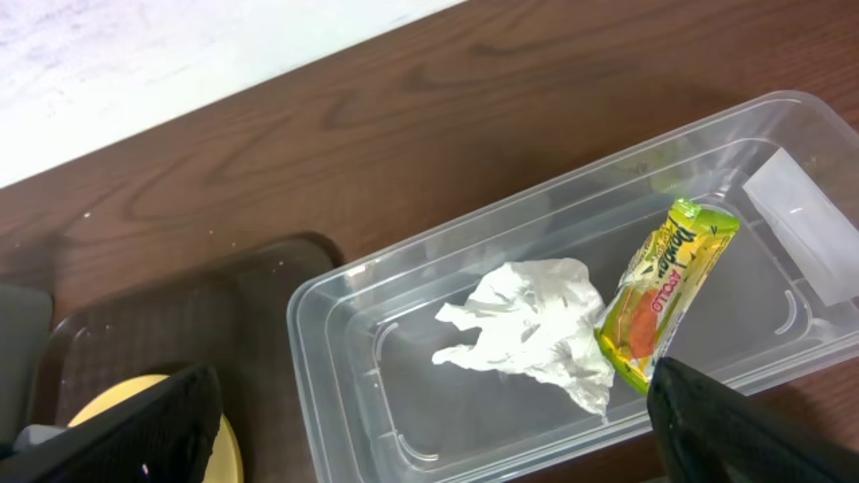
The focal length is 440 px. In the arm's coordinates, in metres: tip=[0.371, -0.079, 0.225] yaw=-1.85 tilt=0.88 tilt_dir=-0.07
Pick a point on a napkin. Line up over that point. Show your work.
Napkin: at (529, 329)
Going straight down, the gripper lands at: (508, 426)
Error right in the picture ≈ 0.020 m
Error up in the picture ≈ 0.060 m
Picture right, in the arm's axes = (cos(yaw), sin(yaw)) = (cos(-1.85), sin(-1.85)) = (-0.276, -0.961)
Picture up, in the arm's axes = (-sin(yaw), cos(yaw)) = (0.961, -0.276)
Move = error right * picture right + error up * picture up = 0.020 * (-0.276, -0.961) + 0.060 * (0.961, -0.276) = (0.052, -0.036) m
New position = tip + move = (0.371, -0.079) + (0.052, -0.036) = (0.423, -0.115) m
Length of the move = sqrt(0.052^2 + (-0.036)^2) = 0.063 m
Lined up before moving (within 0.02 m)? 0.063 >= 0.02, so no
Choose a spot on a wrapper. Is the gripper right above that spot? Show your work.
Wrapper: at (666, 290)
Going straight down, the gripper lands at: (508, 426)
Error right in the picture ≈ 0.110 m
Error up in the picture ≈ 0.081 m
Picture right, in the arm's axes = (cos(yaw), sin(yaw)) = (cos(-1.85), sin(-1.85)) = (-0.276, -0.961)
Picture up, in the arm's axes = (-sin(yaw), cos(yaw)) = (0.961, -0.276)
Move = error right * picture right + error up * picture up = 0.110 * (-0.276, -0.961) + 0.081 * (0.961, -0.276) = (0.047, -0.128) m
New position = tip + move = (0.371, -0.079) + (0.047, -0.128) = (0.418, -0.207) m
Length of the move = sqrt(0.047^2 + (-0.128)^2) = 0.136 m
Lined up (within 0.02 m)? 0.136 >= 0.02, so no
